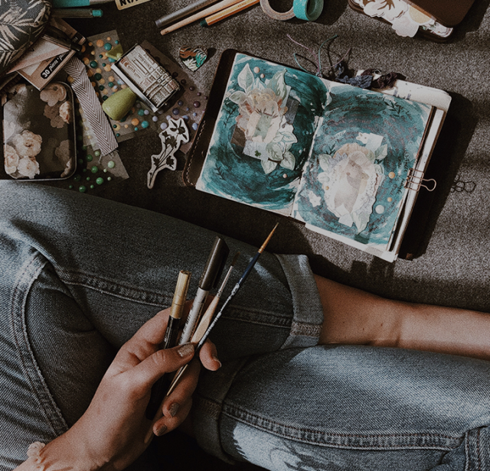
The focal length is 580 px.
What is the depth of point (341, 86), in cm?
55.5
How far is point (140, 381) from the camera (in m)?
0.415
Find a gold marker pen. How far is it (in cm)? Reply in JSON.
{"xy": [169, 339], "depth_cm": 43.6}
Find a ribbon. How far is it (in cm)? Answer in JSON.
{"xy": [91, 105], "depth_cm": 59.7}
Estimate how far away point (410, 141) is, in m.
0.534
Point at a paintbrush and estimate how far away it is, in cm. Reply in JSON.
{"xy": [215, 319], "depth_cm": 43.4}
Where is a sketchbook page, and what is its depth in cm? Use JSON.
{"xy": [361, 165], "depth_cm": 54.1}
